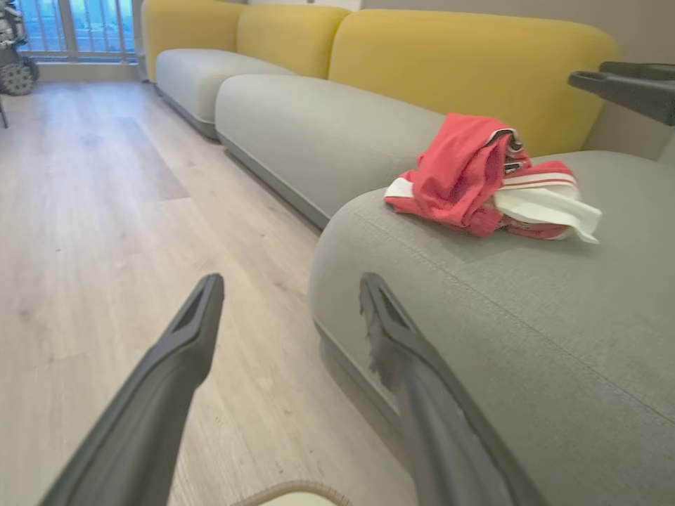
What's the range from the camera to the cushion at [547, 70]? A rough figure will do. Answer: 991 millimeters
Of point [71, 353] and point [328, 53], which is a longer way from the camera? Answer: point [328, 53]
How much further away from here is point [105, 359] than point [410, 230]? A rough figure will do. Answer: 126 millimeters
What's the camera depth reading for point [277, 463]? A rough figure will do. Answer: 535 millimeters
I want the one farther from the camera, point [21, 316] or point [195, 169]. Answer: point [195, 169]
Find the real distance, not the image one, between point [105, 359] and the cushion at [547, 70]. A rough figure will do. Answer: 1316 millimeters
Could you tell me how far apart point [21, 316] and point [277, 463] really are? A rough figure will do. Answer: 622 millimeters
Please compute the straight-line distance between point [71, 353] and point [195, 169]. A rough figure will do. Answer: 987 millimeters
